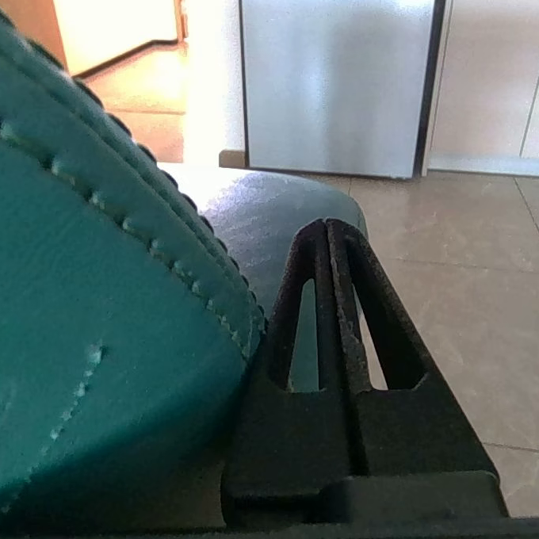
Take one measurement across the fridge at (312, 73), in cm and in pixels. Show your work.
True size ~ 66.1 cm
Edges: (243, 73), (435, 73)
Apparent size = 435 - 243 = 192 px
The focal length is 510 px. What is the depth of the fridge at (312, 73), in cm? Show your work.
Distance = focal length * true size / apparent size = 510 * 66.1 / 192 = 175.6 cm
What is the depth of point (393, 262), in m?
1.457
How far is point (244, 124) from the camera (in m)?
1.939
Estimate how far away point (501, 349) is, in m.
1.163
